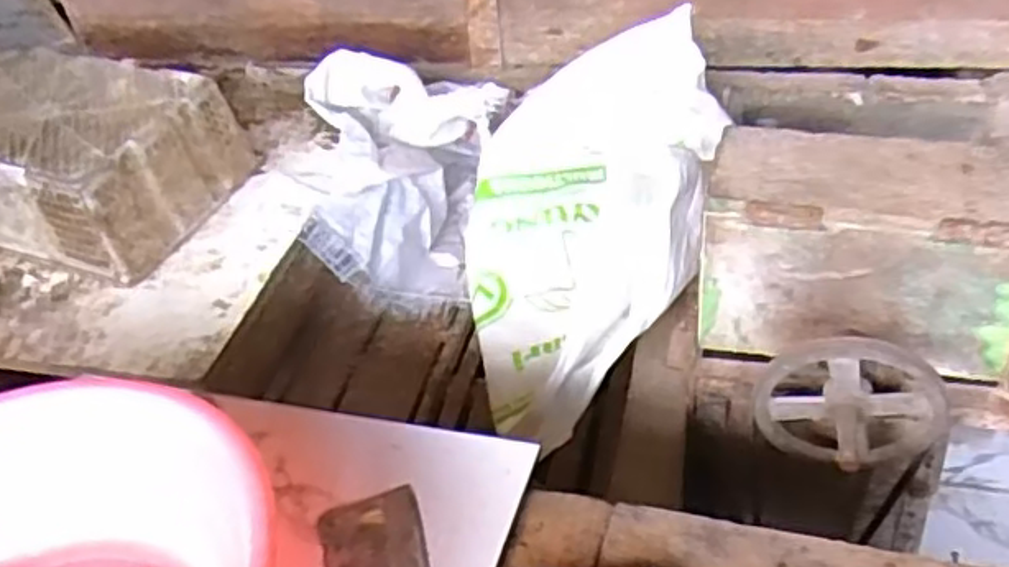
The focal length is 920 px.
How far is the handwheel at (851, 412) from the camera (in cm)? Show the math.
Edges: (753, 403), (947, 403)
Physical span ≈ 20.8 cm
Span in the image = 947 - 753 = 194 px
Depth = focal length · physical span / span in the image = 920 · 20.8 / 194 = 98.6 cm
